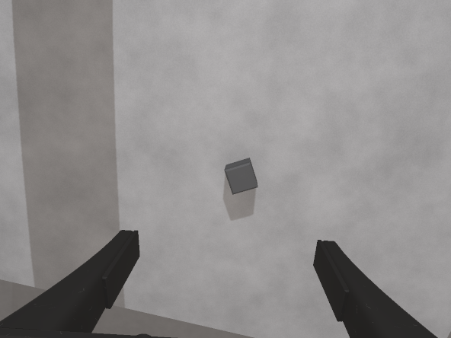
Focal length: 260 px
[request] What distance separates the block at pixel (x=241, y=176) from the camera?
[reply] Close to 210 mm.
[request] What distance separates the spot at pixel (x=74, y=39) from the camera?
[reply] Close to 214 mm.
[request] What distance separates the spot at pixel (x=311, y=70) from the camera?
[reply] Close to 206 mm.
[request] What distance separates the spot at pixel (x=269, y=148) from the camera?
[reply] Close to 225 mm.
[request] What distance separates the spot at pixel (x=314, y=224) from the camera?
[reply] Close to 239 mm.
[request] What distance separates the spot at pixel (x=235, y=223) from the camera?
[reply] Close to 245 mm.
